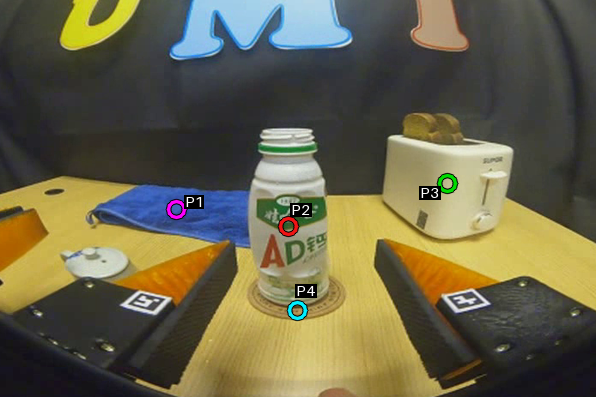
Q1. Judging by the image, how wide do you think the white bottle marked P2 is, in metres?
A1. 0.057

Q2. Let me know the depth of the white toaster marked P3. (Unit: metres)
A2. 0.278

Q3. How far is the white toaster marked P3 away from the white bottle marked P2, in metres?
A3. 0.223

